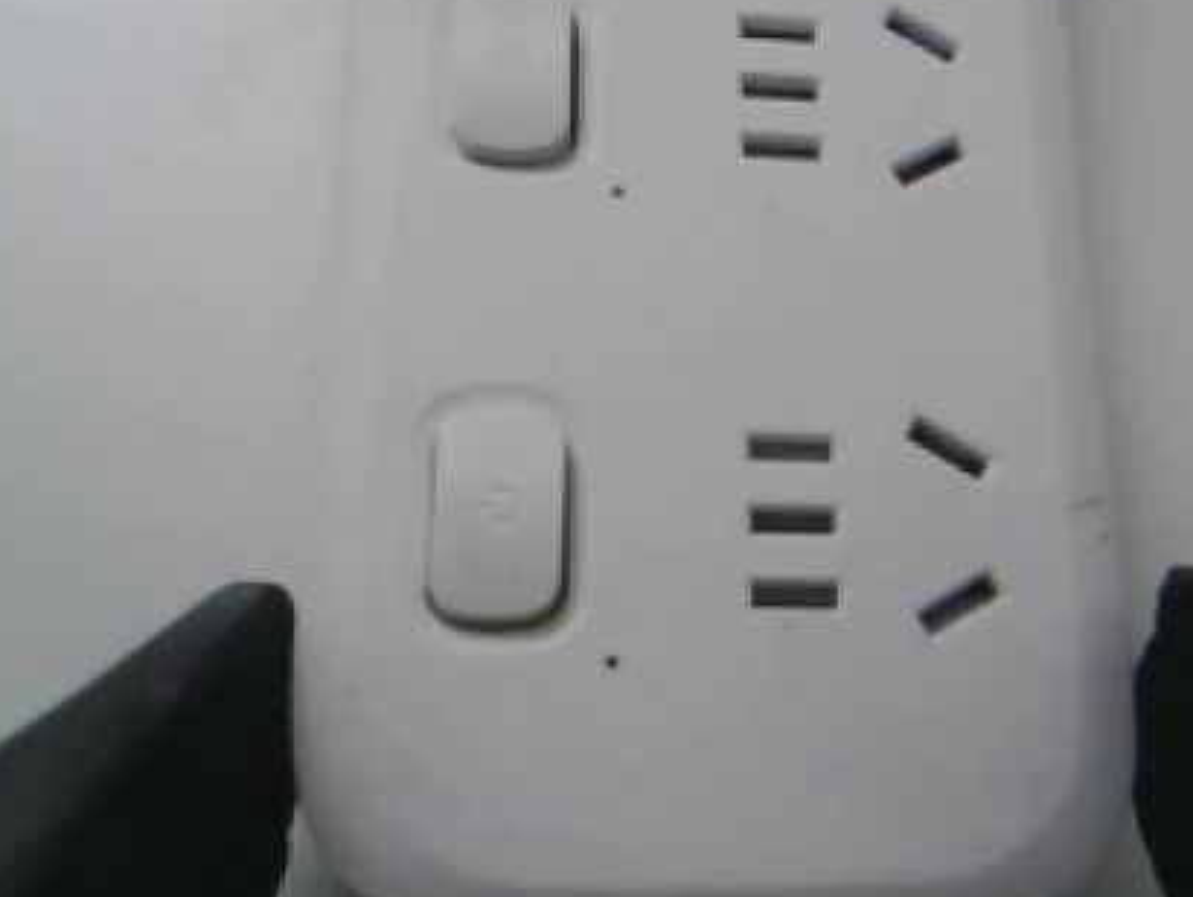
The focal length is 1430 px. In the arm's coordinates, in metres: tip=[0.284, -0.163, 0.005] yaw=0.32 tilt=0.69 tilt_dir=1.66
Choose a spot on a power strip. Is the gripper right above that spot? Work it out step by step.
Power strip: pixel (708, 604)
Where the gripper would land: (727, 739)
Error right in the picture ≈ -0.003 m
Error up in the picture ≈ 0.010 m
Picture right, in the arm's axes = (cos(yaw), sin(yaw)) = (cos(0.32), sin(0.32)) = (0.949, 0.315)
Picture up, in the arm's axes = (-sin(yaw), cos(yaw)) = (-0.315, 0.949)
Move = error right × picture right + error up × picture up = -0.003 × (0.949, 0.315) + 0.010 × (-0.315, 0.949) = (-0.006, 0.009) m
New position = tip + move = (0.284, -0.163) + (-0.006, 0.009) = (0.278, -0.154) m
Length of the move = √((-0.006)² + 0.009²) = 0.011 m
Lined up (within 0.02 m)? 0.011 < 0.02, so yes
